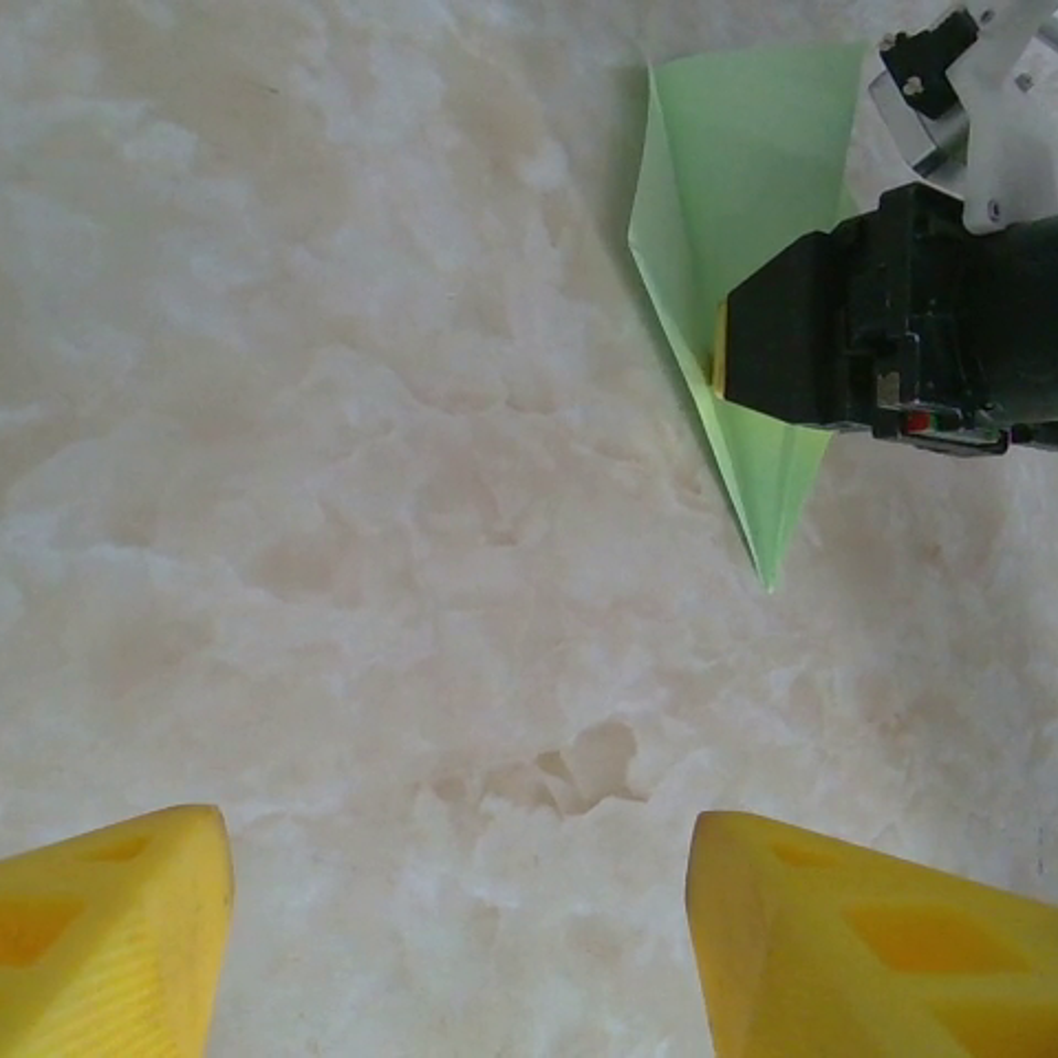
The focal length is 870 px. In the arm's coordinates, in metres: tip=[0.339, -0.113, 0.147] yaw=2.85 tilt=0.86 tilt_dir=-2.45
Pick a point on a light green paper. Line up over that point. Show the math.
Light green paper: at (748, 126)
Going straight down, the gripper lands at: (150, 790)
Error right in the picture ≈ 0.208 m
Error up in the picture ≈ 0.253 m
Picture right, in the arm's axes = (cos(yaw), sin(yaw)) = (cos(2.85), sin(2.85)) = (-0.958, 0.287)
Picture up, in the arm's axes = (-sin(yaw), cos(yaw)) = (-0.287, -0.958)
Move = error right × picture right + error up × picture up = 0.208 × (-0.958, 0.287) + 0.253 × (-0.287, -0.958) = (-0.272, -0.183) m
New position = tip + move = (0.339, -0.113) + (-0.272, -0.183) = (0.067, -0.296) m
Distance to move = √((-0.272)² + (-0.183)²) = 0.328 m
Lined up before moving (within 0.02 m)? 0.328 ≥ 0.02, so no
